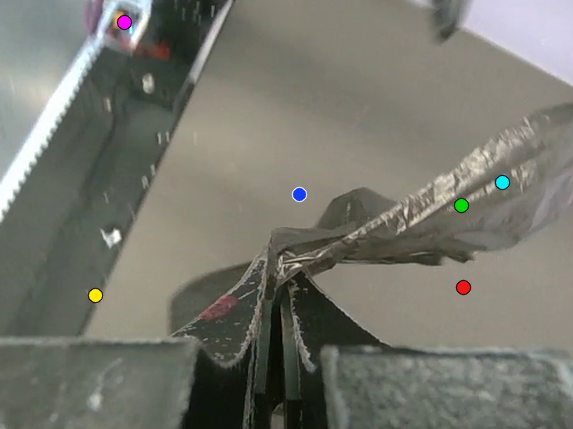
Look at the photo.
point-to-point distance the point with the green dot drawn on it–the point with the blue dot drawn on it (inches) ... 17.5
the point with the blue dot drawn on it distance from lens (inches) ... 21.6
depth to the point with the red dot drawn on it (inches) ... 23.1
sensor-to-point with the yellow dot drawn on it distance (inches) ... 17.6
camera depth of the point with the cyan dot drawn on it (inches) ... 4.1
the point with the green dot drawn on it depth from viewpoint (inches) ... 4.2
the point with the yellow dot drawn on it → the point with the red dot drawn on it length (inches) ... 17.4
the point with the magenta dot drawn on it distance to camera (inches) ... 20.9
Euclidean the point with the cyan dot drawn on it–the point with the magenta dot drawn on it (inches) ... 21.3
